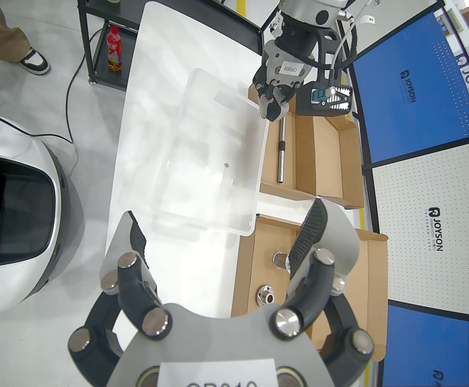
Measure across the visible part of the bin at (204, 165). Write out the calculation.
True size ≈ 20.0 cm
Edge pixels: (169, 150), (262, 163)
Apparent size = √((262 − 169)² + (163 − 150)²) = 94 px
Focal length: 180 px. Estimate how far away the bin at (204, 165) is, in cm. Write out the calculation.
Distance from the camera = focal length × true size / apparent size = 180 × 20.0 / 94 = 38.3 cm
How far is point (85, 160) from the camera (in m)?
0.82
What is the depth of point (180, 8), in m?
0.64
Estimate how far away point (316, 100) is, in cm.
21.8
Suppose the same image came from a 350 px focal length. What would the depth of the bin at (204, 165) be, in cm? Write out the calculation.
Distance from the camera = focal length × true size / apparent size = 350 × 20.0 / 94 = 74.5 cm
